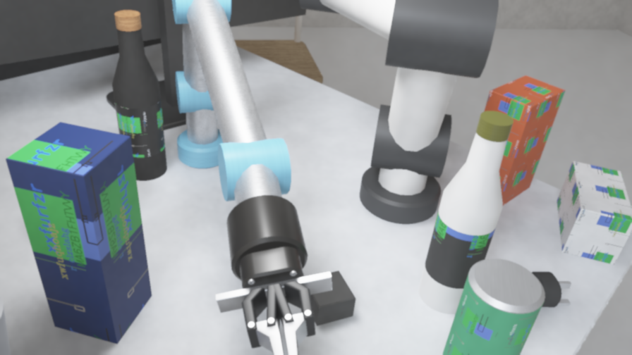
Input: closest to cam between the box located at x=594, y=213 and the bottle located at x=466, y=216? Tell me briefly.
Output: The bottle, by the look of it.
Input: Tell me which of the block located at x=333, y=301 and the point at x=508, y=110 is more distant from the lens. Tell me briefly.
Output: Probably the point at x=508, y=110.
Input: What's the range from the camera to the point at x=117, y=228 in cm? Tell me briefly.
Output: 47.8 cm from the camera.
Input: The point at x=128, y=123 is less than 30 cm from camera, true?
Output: no
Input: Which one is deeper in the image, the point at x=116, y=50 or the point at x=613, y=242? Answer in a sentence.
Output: I think the point at x=116, y=50.
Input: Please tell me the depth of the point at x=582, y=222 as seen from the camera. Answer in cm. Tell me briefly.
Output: Roughly 66.6 cm from the viewpoint.
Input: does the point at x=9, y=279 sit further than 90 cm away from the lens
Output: no
